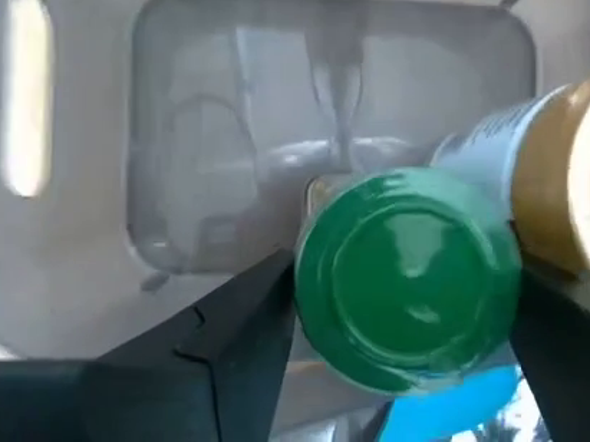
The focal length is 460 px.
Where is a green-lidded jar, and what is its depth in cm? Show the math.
Position in the image: (408, 279)
Opposite edges: (299, 311), (517, 251)
Apparent size = sqrt((517 - 299)**2 + (311 - 251)**2) = 226 px
True size ~ 4.4 cm
Distance = focal length * true size / apparent size = 460 * 4.4 / 226 = 9.0 cm
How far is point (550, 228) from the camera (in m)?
0.096
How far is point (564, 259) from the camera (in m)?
0.096
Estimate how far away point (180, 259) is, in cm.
19.2
